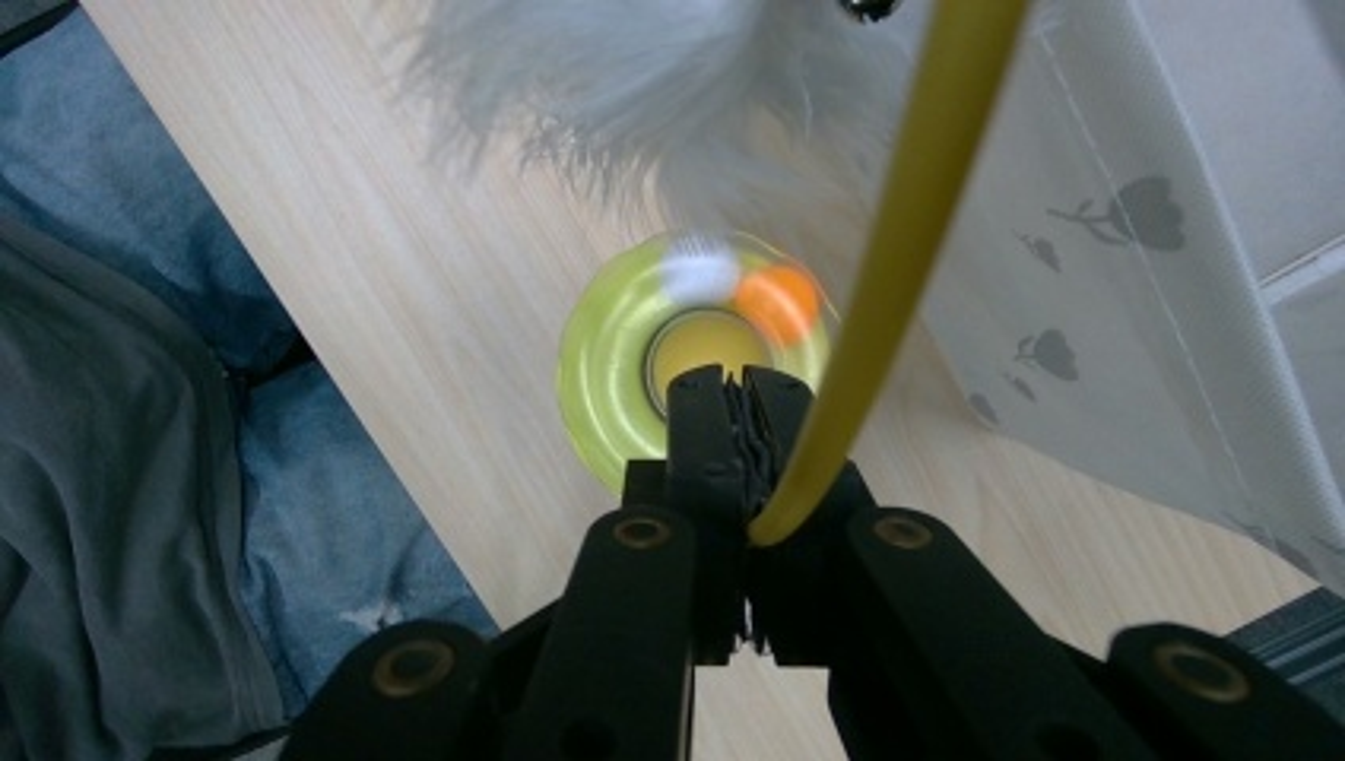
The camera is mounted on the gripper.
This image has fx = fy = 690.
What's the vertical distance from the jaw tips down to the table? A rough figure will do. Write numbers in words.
twenty-four centimetres
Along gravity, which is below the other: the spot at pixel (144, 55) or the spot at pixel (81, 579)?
the spot at pixel (144, 55)
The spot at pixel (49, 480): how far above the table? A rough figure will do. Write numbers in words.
three centimetres
